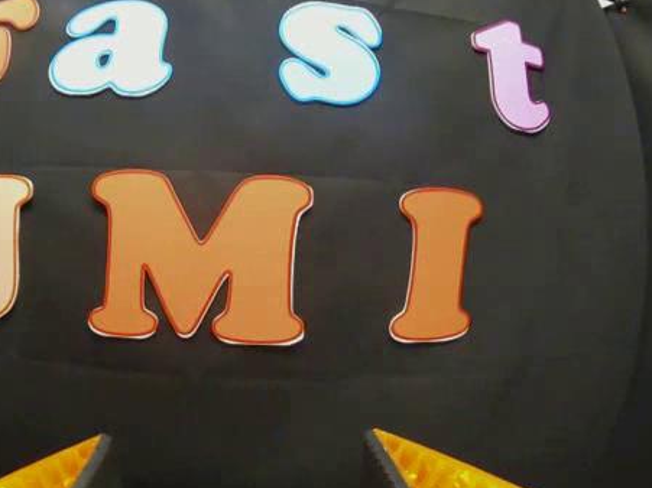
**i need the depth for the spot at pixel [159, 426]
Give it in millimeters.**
689

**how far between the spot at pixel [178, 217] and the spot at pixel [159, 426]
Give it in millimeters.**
398

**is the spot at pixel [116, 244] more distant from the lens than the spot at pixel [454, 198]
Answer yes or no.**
No.

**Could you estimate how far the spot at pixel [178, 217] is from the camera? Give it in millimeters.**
706

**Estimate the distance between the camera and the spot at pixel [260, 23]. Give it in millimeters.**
774

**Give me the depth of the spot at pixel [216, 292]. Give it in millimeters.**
713

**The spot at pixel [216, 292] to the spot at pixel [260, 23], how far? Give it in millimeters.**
556

